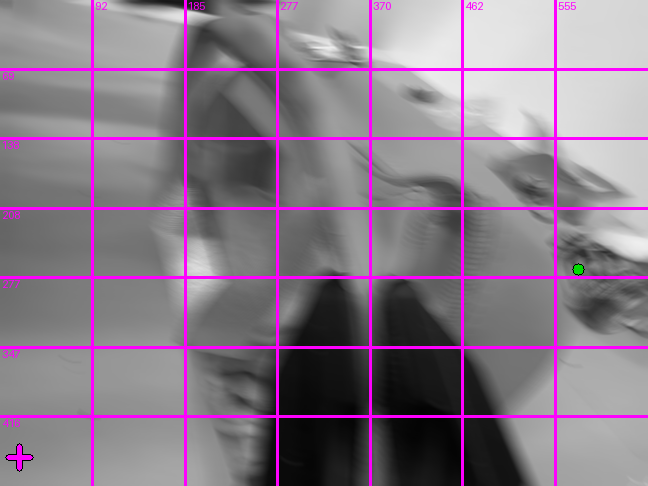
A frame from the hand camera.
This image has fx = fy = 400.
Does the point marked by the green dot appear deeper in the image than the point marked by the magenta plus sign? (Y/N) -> Y
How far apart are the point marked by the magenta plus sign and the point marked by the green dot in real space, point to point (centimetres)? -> Around 42.7 cm
